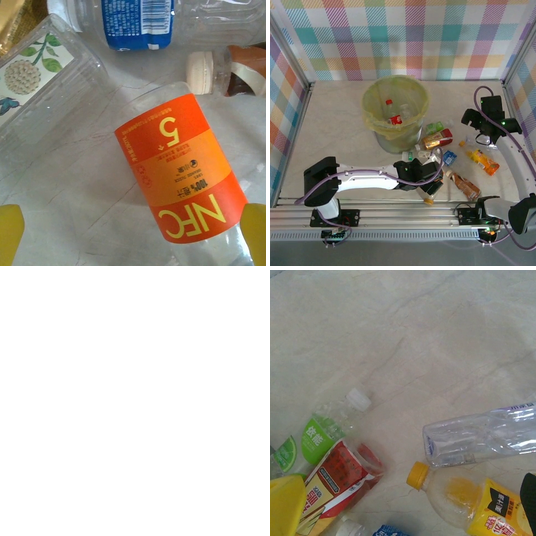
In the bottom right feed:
In its own frame, the gripper should go toward the yellow-capped juice bottle at (x=473, y=503) by 6.2cm to the right and 11.4cm down.
Measured left/right from the fingertips, the red-labelled bottle at (x=338, y=483) sits 8.3cm to the left.
To line up with the green-labelled bottle at (x=313, y=442), the gripper must shift left.
The fingertips would come level with the green-labelled bottle at (x=313, y=442) after a forward move of 15.3cm.
